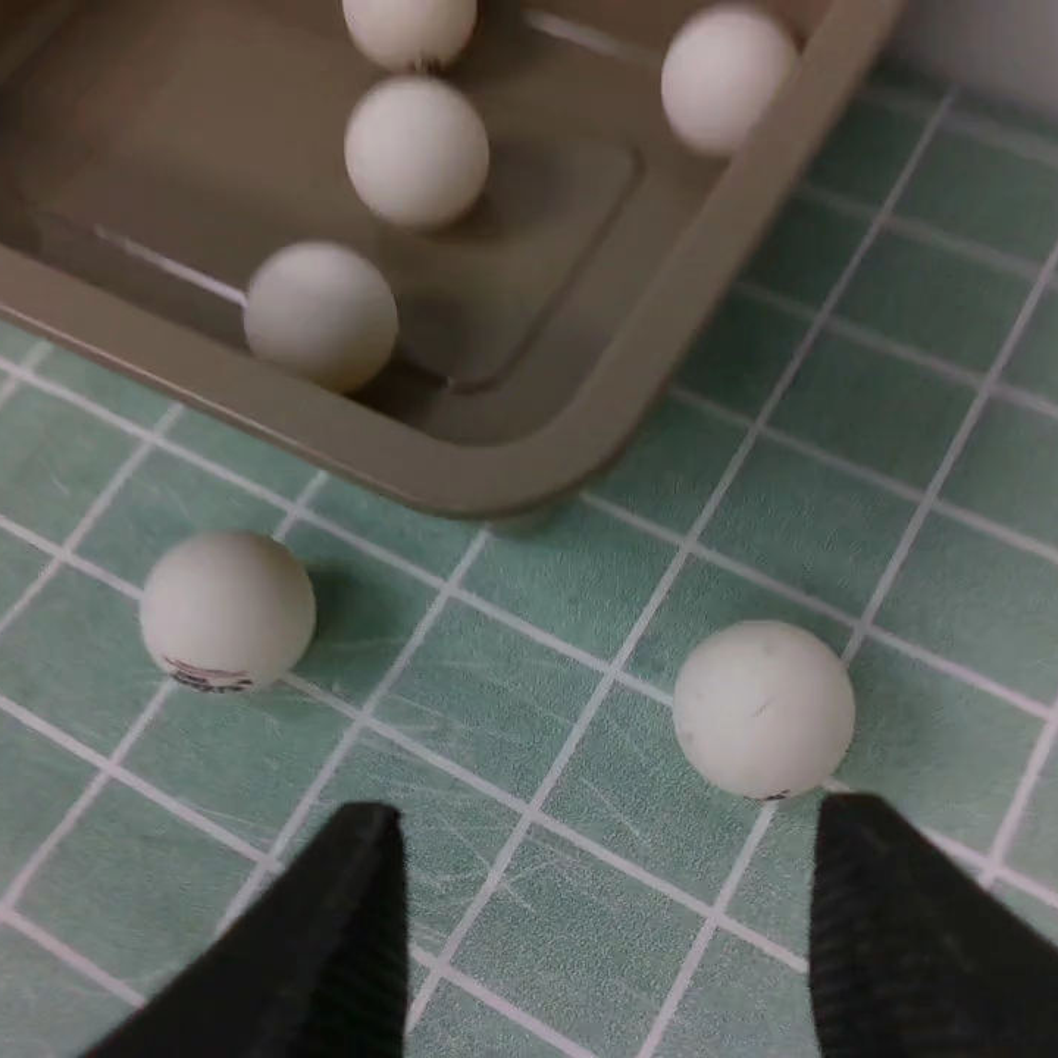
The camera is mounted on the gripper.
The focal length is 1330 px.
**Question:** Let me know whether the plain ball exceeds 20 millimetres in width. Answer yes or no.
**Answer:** Yes

